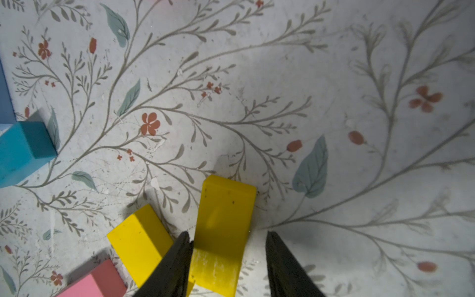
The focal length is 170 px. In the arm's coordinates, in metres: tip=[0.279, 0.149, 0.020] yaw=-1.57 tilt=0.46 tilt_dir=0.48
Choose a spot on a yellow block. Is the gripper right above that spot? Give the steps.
Yellow block: at (228, 197)
Going straight down, the gripper lands at: (231, 240)
Error right in the picture ≈ -0.001 m
Error up in the picture ≈ 0.025 m
Picture right, in the arm's axes = (cos(yaw), sin(yaw)) = (cos(-1.57), sin(-1.57)) = (0.001, -1.000)
Picture up, in the arm's axes = (-sin(yaw), cos(yaw)) = (1.000, 0.001)
Move = error right × picture right + error up × picture up = -0.001 × (0.001, -1.000) + 0.025 × (1.000, 0.001) = (0.025, 0.001) m
Target = tip + move = (0.279, 0.149) + (0.025, 0.001) = (0.304, 0.150) m
Length of the move = √(0.025² + 0.001²) = 0.025 m
Lined up (within 0.02 m)? 0.025 ≥ 0.02, so no
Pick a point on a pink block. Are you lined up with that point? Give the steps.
Pink block: at (103, 284)
Going straight down, the gripper lands at: (231, 240)
Error right in the picture ≈ -0.096 m
Error up in the picture ≈ -0.045 m
Picture right, in the arm's axes = (cos(yaw), sin(yaw)) = (cos(-1.57), sin(-1.57)) = (0.001, -1.000)
Picture up, in the arm's axes = (-sin(yaw), cos(yaw)) = (1.000, 0.001)
Move = error right × picture right + error up × picture up = -0.096 × (0.001, -1.000) + (-0.045) × (1.000, 0.001) = (-0.045, 0.096) m
Target = tip + move = (0.279, 0.149) + (-0.045, 0.096) = (0.234, 0.245) m
Length of the move = √((-0.045)² + 0.096²) = 0.106 m
Lined up (within 0.02 m)? 0.106 ≥ 0.02, so no
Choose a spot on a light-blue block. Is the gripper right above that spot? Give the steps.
Light-blue block: at (33, 155)
Going straight down, the gripper lands at: (231, 240)
Error right in the picture ≈ -0.148 m
Error up in the picture ≈ 0.042 m
Picture right, in the arm's axes = (cos(yaw), sin(yaw)) = (cos(-1.57), sin(-1.57)) = (0.001, -1.000)
Picture up, in the arm's axes = (-sin(yaw), cos(yaw)) = (1.000, 0.001)
Move = error right × picture right + error up × picture up = -0.148 × (0.001, -1.000) + 0.042 × (1.000, 0.001) = (0.042, 0.148) m
Target = tip + move = (0.279, 0.149) + (0.042, 0.148) = (0.321, 0.297) m
Length of the move = √(0.042² + 0.148²) = 0.154 m
Lined up (within 0.02 m)? 0.154 ≥ 0.02, so no
